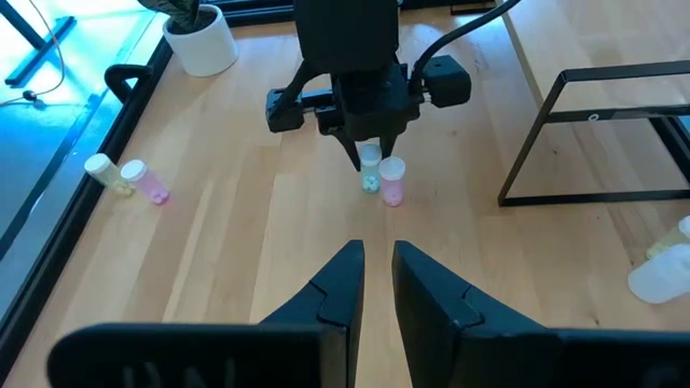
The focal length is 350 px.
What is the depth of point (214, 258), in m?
0.395
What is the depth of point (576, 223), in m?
0.367
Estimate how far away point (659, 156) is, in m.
0.399
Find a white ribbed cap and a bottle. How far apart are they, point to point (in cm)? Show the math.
White ribbed cap: at (133, 171), depth ≈ 40.1 cm
Bottle: at (99, 166), depth ≈ 41.4 cm
Difference across the image ≈ 4.9 cm
Depth difference = 41.4 − 40.1 = 1.3 cm
Straight-line distance = √(difference across the image² + depth difference²) = √(4.9² + 1.3²) = 5.1 cm
